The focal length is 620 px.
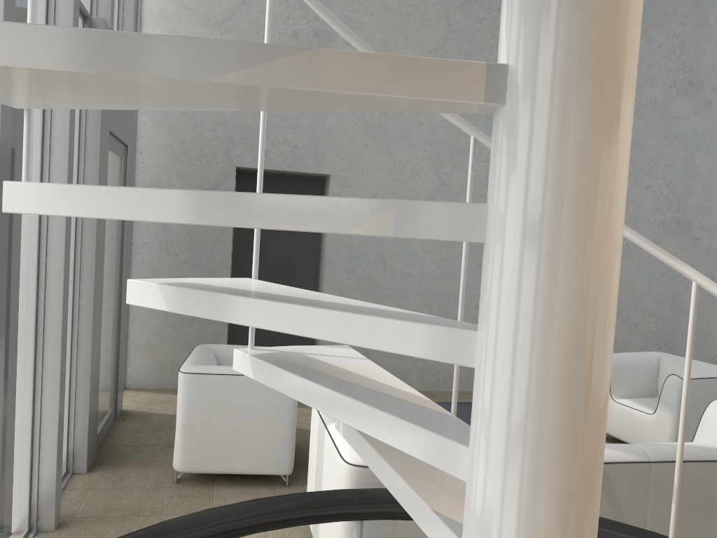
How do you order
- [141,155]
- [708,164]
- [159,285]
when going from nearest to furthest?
[159,285], [141,155], [708,164]

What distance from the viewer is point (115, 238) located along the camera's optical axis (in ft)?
14.8

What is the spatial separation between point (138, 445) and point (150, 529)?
2.78 meters

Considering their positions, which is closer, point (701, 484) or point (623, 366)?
point (701, 484)

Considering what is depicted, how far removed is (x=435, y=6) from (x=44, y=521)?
537 cm

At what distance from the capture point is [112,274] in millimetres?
4473

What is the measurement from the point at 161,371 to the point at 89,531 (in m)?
2.76

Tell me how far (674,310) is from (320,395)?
21.5 feet

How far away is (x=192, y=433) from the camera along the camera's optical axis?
11.9 feet

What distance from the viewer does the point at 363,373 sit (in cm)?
154

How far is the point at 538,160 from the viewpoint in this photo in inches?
33.6

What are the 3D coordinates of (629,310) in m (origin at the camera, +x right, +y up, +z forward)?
(2.94, -0.45, 6.75)

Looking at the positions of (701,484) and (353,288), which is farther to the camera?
(353,288)

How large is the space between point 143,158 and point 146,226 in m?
0.61

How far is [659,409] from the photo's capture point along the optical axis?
176 inches

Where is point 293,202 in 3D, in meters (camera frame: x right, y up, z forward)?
(-0.11, 0.11, 1.02)

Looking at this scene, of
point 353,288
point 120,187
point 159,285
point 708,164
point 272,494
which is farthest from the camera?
point 708,164

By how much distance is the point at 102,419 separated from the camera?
4374 millimetres

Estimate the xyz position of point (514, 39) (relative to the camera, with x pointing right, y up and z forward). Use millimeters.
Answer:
(222, 327, 886)

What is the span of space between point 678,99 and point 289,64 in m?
7.00

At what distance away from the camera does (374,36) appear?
19.6 feet

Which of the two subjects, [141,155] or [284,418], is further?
[141,155]

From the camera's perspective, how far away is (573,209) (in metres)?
0.84
